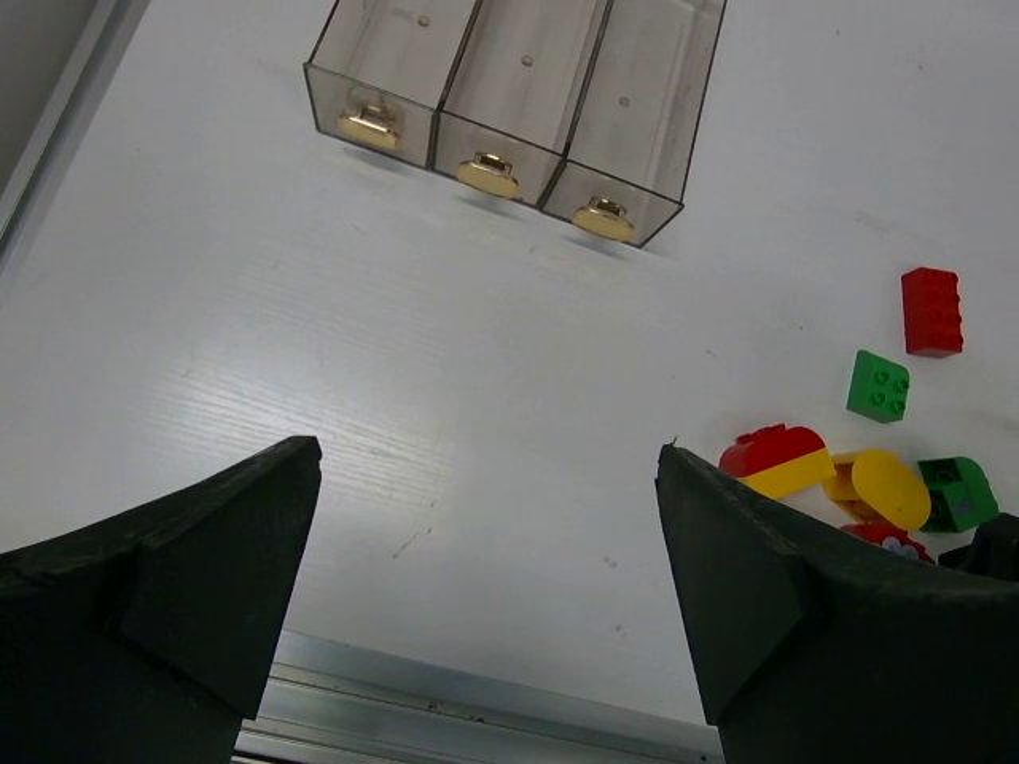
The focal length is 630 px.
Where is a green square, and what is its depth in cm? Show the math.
Position in the image: (879, 389)
Edge pixels: (873, 419), (885, 360)
Span in pixels = sqrt((885 - 873)^2 + (419 - 360)^2) = 60 px
True span ≈ 4.3 cm
Depth = focal length * true span / span in pixels = 630 * 4.3 / 60 = 45.1 cm
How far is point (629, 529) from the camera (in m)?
0.400
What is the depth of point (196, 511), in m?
0.097
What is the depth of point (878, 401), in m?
0.431
